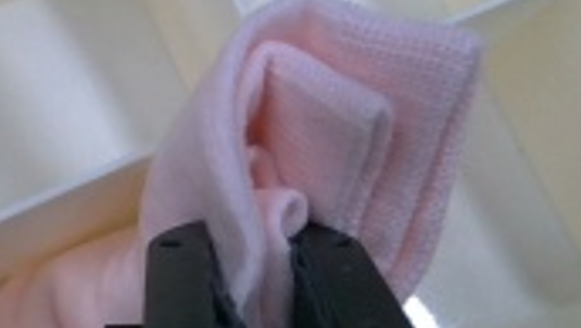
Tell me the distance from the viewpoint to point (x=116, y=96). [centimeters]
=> 16.0 cm
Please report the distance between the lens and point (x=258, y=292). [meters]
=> 0.089 m
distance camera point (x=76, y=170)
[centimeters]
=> 15.5 cm
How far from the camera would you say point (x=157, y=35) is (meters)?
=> 0.165 m
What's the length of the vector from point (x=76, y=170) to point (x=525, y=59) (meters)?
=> 0.098 m
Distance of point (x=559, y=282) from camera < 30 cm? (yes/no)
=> Yes
